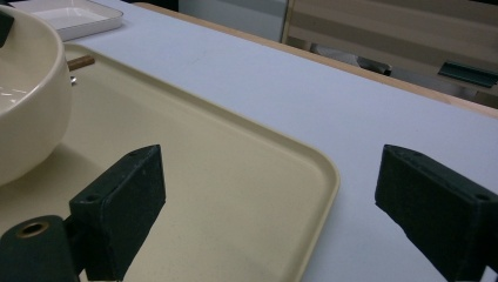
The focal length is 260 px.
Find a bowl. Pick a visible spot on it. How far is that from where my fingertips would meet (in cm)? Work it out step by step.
Where the fingertips would meet: pixel (268, 155), depth ≈ 11.2 cm
Bowl: pixel (39, 133), depth ≈ 13.9 cm
Forward = object depth - fingertip depth = 13.9 - 11.2 = 2.7 cm
Right of the fingertips ≈ -12.4 cm
Down from the fingertips ≈ -1.1 cm
Distance = sqrt(forward^2 + right^2 + down^2) = sqrt(2.7^2 + (-12.4)^2 + (-1.1)^2) = 12.7 cm
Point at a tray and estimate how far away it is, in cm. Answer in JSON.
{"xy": [253, 183], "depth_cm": 19.6}
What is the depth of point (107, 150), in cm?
20.6
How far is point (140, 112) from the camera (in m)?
0.250
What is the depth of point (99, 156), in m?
0.200
